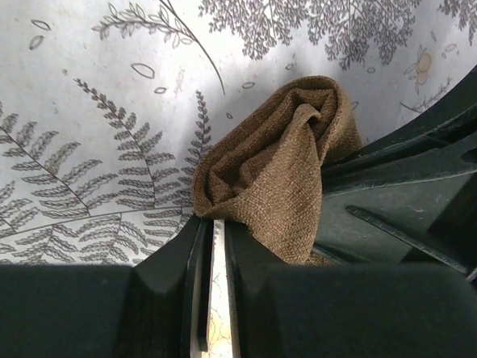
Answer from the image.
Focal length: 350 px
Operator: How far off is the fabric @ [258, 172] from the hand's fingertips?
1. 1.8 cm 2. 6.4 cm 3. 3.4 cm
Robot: 3
